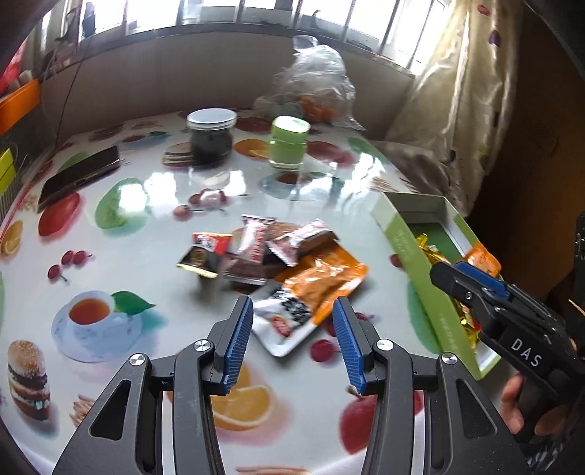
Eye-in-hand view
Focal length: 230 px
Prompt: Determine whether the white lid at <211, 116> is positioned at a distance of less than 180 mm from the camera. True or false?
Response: false

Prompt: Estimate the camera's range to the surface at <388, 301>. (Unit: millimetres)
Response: 203 mm

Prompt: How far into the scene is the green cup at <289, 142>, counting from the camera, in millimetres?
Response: 277 mm

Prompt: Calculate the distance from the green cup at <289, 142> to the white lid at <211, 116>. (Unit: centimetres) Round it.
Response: 12 cm

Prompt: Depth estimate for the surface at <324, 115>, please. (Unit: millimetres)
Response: 442 mm

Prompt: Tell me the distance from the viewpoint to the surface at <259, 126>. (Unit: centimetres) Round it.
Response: 40 cm

